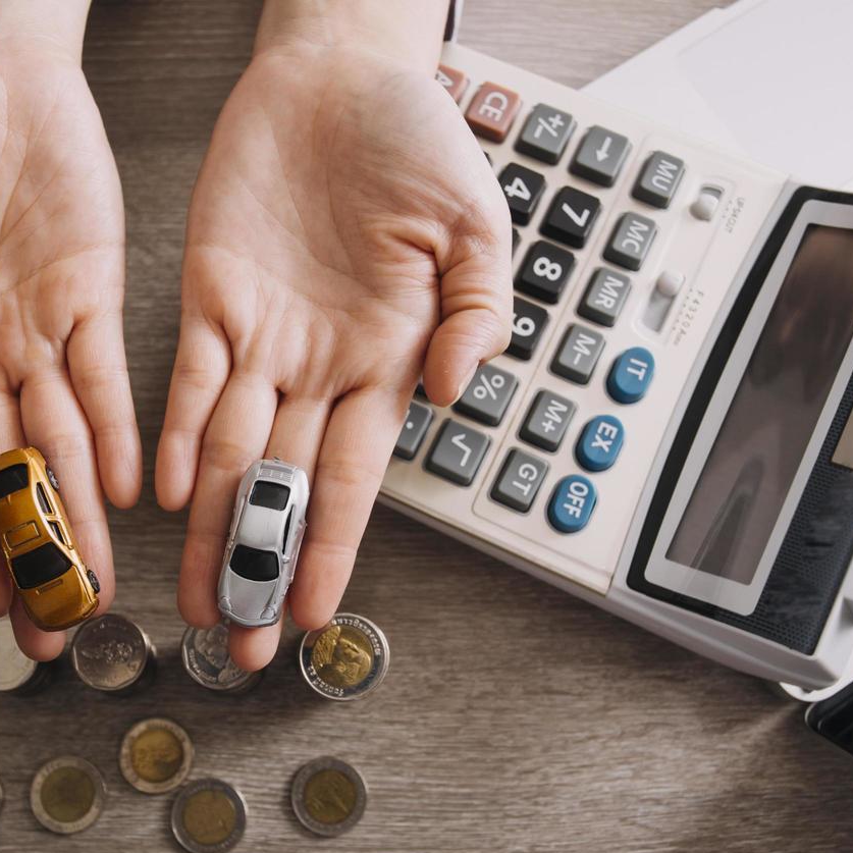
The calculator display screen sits 0.291 m from the camera.
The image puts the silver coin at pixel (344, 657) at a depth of 0.315 m.
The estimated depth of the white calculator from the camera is 0.302 m.
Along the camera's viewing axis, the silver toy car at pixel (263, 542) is 0.269 m out.
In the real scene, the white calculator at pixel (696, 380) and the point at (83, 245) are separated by 0.183 m, point to point.
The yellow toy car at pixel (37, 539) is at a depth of 0.265 m.
